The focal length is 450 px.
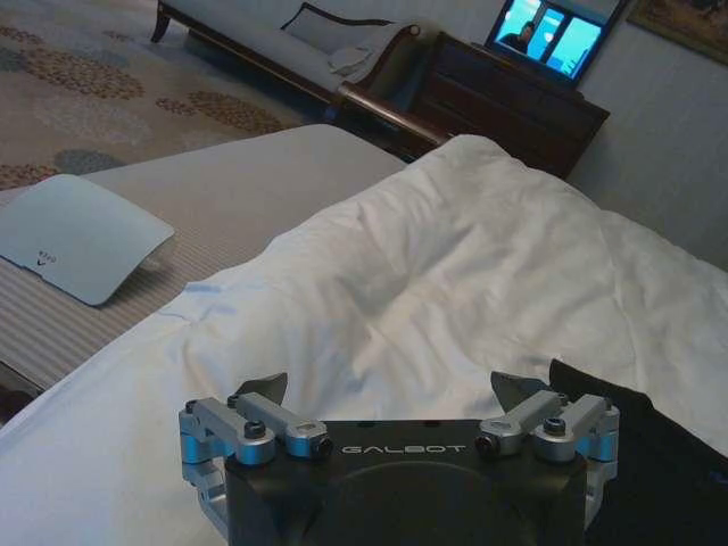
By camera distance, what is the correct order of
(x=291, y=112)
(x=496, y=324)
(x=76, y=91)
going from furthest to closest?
(x=291, y=112)
(x=76, y=91)
(x=496, y=324)

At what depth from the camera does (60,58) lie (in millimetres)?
2256

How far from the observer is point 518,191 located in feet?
3.81

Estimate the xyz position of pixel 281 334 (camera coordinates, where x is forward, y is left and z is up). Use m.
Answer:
(0.340, 0.064, -0.043)

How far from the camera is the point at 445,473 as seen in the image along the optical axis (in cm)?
11.6

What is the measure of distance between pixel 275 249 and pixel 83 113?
1.95 metres

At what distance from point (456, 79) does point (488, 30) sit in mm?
550

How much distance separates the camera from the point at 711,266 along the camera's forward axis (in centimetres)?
140.6

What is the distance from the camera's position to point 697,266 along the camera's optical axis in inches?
52.23

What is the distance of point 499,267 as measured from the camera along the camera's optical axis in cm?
69.9

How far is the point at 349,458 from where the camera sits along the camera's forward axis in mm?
126

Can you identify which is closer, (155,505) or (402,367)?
(155,505)

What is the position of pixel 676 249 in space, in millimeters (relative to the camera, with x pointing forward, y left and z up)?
(1389, -966, 89)

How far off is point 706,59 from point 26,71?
367.4cm

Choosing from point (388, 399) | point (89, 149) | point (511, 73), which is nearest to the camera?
point (388, 399)

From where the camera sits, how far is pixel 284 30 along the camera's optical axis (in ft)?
11.19

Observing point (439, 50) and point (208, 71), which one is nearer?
point (439, 50)

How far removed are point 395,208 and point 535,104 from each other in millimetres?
2455

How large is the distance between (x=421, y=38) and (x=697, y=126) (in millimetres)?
1860

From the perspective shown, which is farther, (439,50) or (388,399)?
(439,50)

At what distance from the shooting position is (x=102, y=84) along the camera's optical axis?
220.5 centimetres

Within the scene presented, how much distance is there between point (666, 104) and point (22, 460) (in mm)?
3570

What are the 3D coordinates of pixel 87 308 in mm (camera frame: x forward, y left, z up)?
(532, 332, -36)
